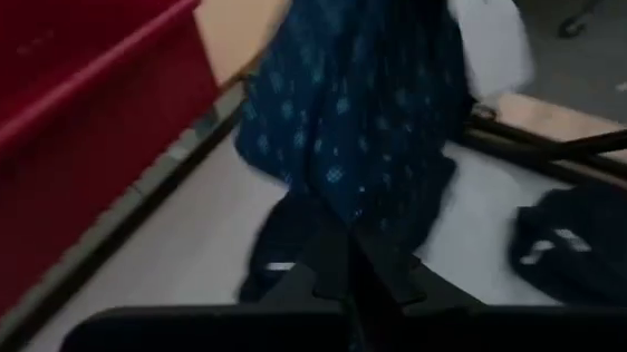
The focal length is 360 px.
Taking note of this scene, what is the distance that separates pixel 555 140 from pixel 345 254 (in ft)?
2.20

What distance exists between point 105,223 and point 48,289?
0.12 metres

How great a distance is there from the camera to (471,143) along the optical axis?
647mm

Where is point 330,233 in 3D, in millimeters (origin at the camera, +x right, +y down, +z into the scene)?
(4, 15, 93)

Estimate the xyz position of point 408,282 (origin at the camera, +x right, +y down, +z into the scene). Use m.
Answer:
(0.018, 0.020, 0.066)

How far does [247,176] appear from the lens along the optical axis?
64.5 cm

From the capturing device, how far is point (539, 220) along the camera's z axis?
498mm

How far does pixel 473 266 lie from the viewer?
51.8cm

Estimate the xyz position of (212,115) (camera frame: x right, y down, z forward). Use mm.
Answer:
(-193, -117, 697)

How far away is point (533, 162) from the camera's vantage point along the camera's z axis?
1.978 feet

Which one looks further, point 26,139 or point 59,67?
point 59,67

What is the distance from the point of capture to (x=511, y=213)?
565 mm

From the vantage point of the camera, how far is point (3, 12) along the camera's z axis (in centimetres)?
65.4

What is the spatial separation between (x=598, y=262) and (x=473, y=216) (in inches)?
6.66

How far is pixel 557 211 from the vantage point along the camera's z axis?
501mm

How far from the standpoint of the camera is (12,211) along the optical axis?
0.44m

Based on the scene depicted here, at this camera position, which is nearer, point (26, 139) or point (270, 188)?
point (26, 139)

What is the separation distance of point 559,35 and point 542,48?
189 millimetres

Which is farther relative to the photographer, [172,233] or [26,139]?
[172,233]

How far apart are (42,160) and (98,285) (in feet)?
0.67

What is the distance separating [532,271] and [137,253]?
0.57 meters
